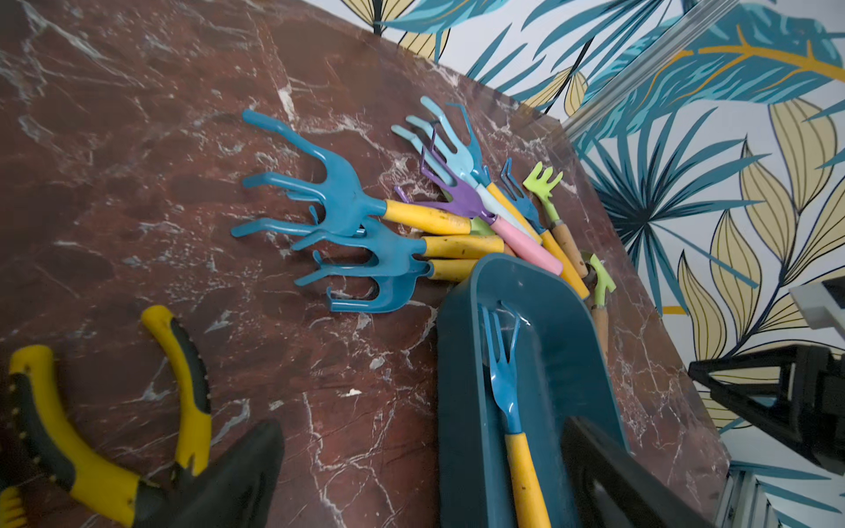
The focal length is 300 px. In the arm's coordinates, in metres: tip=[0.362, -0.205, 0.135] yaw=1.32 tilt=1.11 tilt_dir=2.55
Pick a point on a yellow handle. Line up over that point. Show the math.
Yellow handle: at (438, 222)
Where the gripper would land: (310, 440)
Gap right in the image ≈ 0.086 m
Gap up in the image ≈ 0.178 m
Image right, in the arm's axes = (cos(yaw), sin(yaw)) = (cos(1.32), sin(1.32)) = (0.248, 0.969)
Image up, in the arm's axes = (-sin(yaw), cos(yaw)) = (-0.969, 0.248)
Move = gap right × image right + gap up × image up = 0.086 × (0.248, 0.969) + 0.178 × (-0.969, 0.248) = (-0.151, 0.127) m
New position = tip + move = (0.362, -0.205) + (-0.151, 0.127) = (0.211, -0.078) m
Distance to move = √((-0.151)² + 0.127²) = 0.197 m
Already lined up (within 0.02 m)? 0.197 ≥ 0.02, so no
